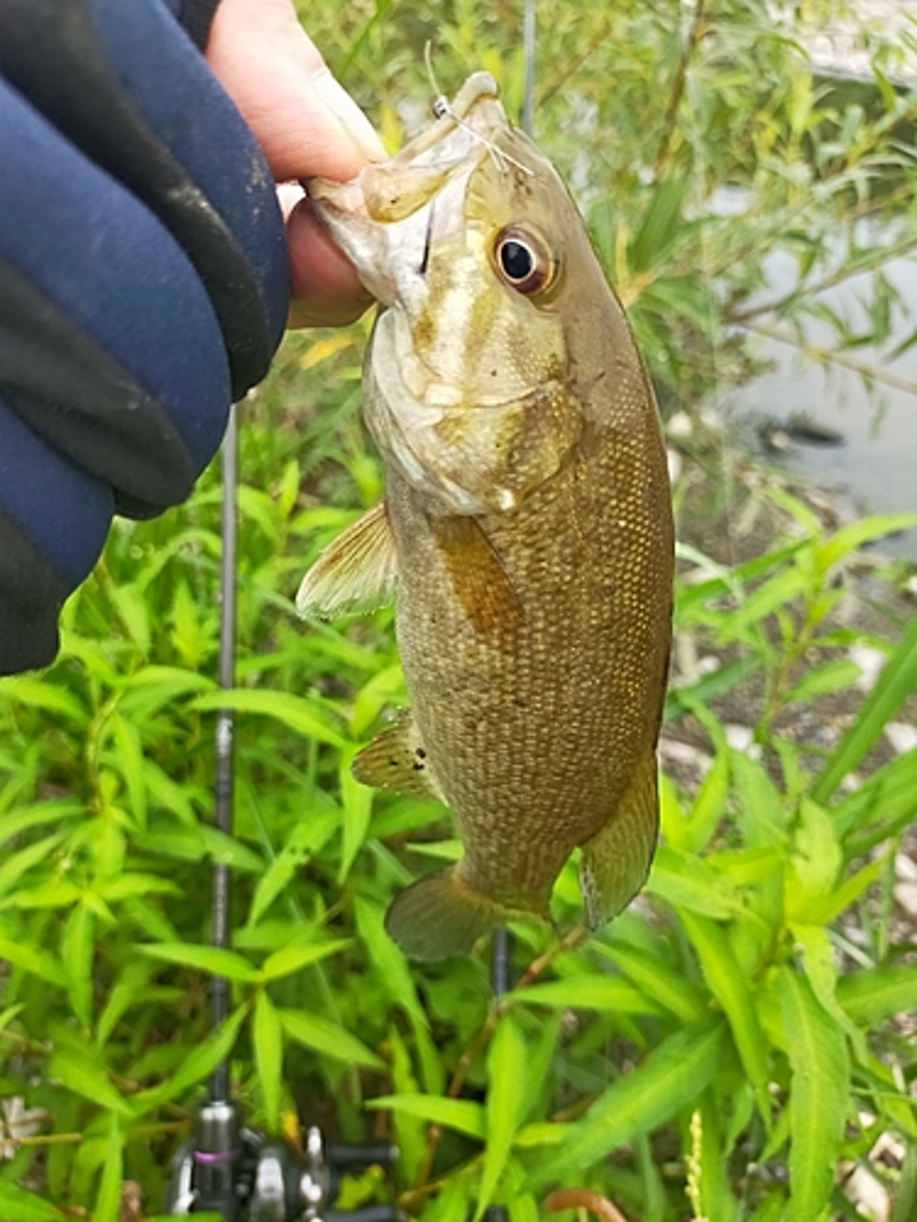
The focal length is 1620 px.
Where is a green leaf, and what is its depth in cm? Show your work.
Location: (639, 1101)
Edge pixels: (529, 1186), (722, 1035)
Span in pixels = sqrt((722 - 529)**2 + (1186 - 1035)**2) = 245 px
Actual span ~ 9.0 cm
Distance from the camera = focal length * actual span / span in pixels = 1620 * 9.0 / 245 = 59.5 cm
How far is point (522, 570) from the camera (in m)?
0.567
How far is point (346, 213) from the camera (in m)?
0.514
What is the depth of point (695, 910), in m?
0.600
